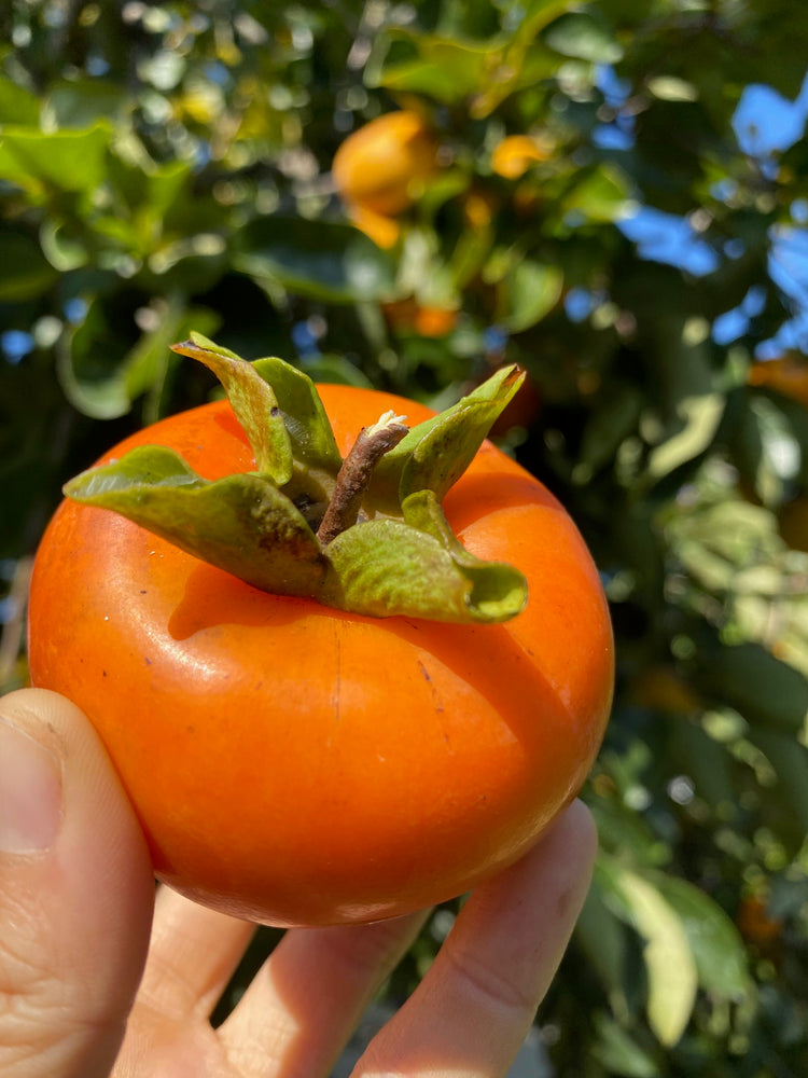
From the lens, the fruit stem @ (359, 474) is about 164 millimetres away.
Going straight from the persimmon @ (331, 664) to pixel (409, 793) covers 19 millimetres.
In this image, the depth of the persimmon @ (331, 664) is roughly 151 millimetres.
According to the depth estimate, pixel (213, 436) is 177 millimetres from the camera.
